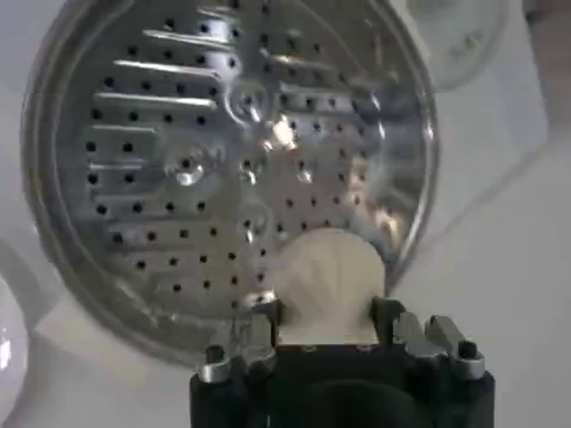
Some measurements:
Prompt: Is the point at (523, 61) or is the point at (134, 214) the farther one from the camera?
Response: the point at (523, 61)

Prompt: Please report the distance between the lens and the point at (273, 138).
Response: about 333 millimetres

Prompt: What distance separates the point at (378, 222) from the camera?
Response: about 345 millimetres

